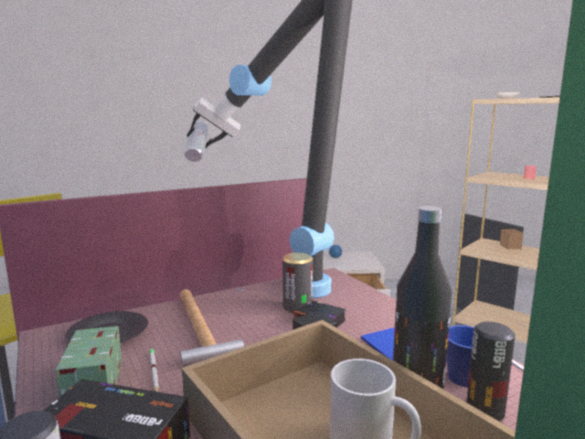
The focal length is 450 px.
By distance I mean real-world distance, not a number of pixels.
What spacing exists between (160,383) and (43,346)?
11.15 inches

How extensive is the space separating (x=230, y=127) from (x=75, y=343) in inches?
27.81

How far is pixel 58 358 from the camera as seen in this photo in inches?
31.48

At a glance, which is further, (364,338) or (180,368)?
(364,338)

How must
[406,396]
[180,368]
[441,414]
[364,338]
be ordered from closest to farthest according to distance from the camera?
[441,414] < [406,396] < [180,368] < [364,338]

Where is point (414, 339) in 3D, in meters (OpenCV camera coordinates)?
(0.169, 0.167, 0.623)

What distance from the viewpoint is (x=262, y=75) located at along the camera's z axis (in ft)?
3.585

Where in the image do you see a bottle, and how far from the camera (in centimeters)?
(424, 305), 60.7 centimeters

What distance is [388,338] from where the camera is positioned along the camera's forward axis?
33.82 inches

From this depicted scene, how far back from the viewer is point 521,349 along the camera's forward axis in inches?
90.64

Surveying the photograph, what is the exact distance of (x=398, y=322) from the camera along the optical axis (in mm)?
642

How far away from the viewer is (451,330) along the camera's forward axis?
0.756m

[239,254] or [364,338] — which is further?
[239,254]

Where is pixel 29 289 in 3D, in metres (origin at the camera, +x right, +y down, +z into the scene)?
(-0.568, 0.151, 0.962)

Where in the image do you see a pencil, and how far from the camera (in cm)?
(154,370), 75.0 cm

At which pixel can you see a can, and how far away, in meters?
(296, 281), 0.956 meters

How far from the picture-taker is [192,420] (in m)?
0.630

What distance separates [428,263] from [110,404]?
0.459m

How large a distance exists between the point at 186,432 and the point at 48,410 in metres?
0.177

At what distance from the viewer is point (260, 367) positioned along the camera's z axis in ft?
2.325
